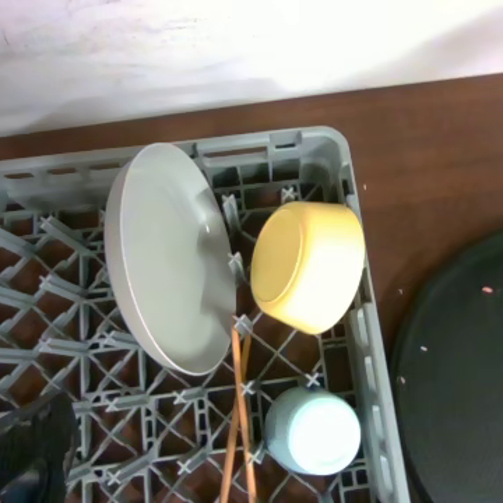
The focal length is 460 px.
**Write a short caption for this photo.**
Dishes in a grey drying rack

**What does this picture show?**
It shows a view from above of a few dishes and two thin sticks in a grey plastic rack on a brown surface.

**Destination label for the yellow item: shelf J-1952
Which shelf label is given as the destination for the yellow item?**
The yellow item should go to shelf J-1952.

**Would the hand remain short of the bowl @ (306,266) following a 50 centimeters forward move along its axis?**
No

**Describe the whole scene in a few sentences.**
A grey plastic dish rack sits on a dark brown wooden surface beside a pale wall. It holds a light grey dish, a yellow bowl or cup, a pale blue cup and a pair of thin orange-brown sticks. A round black object lies to the right of the rack.

**Would you say the plate @ (166,259) is less than 15 centimeters from the gripper's fingertips?**
No

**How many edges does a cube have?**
A cube has 12 edges.

